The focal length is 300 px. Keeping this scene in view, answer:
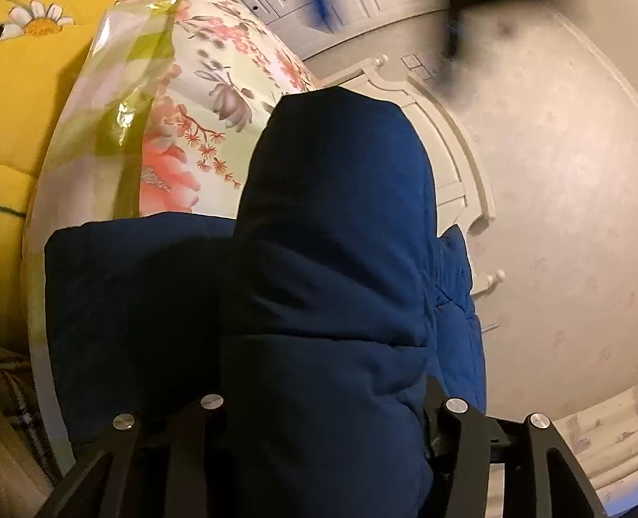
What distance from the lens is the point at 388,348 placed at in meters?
0.075

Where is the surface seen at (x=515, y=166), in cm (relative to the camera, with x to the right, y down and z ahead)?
(102.0, -49.7, 124.1)

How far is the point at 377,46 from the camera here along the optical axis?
1715 mm

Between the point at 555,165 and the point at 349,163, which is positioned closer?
the point at 349,163

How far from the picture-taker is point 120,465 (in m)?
0.046

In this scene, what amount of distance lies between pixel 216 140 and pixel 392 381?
22.6 cm

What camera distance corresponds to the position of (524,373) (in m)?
1.038

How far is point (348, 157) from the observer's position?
0.083m

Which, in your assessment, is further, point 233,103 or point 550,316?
point 550,316

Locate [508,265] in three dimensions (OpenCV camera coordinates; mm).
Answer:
(886, 22, 1179)

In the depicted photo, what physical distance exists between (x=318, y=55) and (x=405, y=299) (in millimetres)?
2398

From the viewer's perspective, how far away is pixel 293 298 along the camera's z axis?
75 mm

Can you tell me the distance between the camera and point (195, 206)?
7.09 inches

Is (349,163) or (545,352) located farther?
(545,352)

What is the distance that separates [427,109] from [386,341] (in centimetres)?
171.4

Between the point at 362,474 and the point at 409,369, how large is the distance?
0.032 meters

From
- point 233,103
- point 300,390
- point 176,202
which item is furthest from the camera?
point 233,103

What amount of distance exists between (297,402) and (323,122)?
3.14 inches

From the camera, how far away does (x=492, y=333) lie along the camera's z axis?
1.149 m

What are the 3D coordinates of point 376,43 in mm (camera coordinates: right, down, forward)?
(425, -1586, 1722)

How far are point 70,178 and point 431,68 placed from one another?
205.7 cm

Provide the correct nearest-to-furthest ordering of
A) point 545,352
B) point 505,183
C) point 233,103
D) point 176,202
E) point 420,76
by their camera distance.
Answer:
point 176,202
point 233,103
point 545,352
point 505,183
point 420,76

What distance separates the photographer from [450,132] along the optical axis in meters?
1.356
